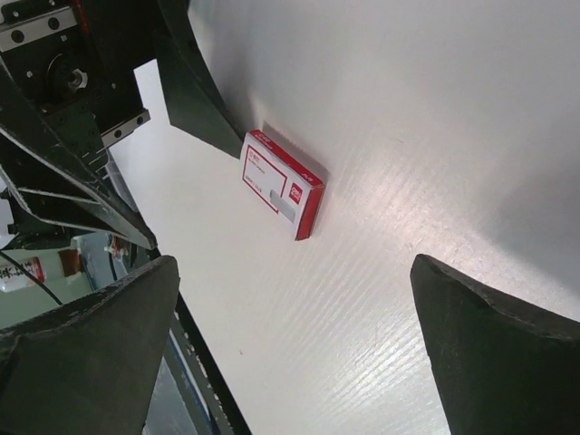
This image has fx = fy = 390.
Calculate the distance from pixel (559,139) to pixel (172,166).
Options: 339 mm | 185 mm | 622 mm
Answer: 339 mm
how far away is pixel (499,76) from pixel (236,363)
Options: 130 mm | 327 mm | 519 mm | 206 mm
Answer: 327 mm
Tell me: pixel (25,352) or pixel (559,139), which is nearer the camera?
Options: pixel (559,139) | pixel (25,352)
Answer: pixel (25,352)
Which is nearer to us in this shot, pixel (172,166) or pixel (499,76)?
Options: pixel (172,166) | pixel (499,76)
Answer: pixel (499,76)
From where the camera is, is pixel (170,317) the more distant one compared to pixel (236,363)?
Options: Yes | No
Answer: No
